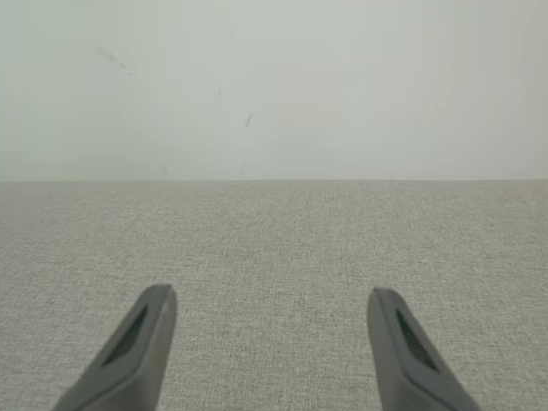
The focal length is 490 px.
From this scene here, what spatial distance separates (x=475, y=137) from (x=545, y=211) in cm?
26.5

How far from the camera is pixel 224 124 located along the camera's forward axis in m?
0.626

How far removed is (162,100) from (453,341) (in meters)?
0.484

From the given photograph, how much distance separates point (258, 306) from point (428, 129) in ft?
1.392

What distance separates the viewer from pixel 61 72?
0.613m

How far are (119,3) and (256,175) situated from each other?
25.8 cm

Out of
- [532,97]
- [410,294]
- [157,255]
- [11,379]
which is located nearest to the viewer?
[11,379]

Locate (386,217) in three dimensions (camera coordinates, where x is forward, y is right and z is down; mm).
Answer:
(352, 80, 9)

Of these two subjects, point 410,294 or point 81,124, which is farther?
point 81,124

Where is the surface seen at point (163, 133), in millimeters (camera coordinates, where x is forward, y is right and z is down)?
(637, -142, -92)

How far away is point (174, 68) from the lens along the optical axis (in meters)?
0.599

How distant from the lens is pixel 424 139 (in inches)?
24.15

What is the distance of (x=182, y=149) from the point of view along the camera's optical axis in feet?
2.119

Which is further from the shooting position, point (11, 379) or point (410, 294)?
point (410, 294)

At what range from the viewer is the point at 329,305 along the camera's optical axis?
26.1 centimetres

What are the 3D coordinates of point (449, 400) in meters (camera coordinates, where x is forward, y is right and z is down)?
(0.079, 0.029, 0.032)

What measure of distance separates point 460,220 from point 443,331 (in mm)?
125

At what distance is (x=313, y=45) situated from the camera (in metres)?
0.575

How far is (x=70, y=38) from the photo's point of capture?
0.592 m

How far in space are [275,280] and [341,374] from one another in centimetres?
7.7

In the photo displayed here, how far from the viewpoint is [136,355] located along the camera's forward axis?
84mm

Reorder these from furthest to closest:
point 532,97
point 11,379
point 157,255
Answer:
point 532,97
point 157,255
point 11,379

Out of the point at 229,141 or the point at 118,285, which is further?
the point at 229,141
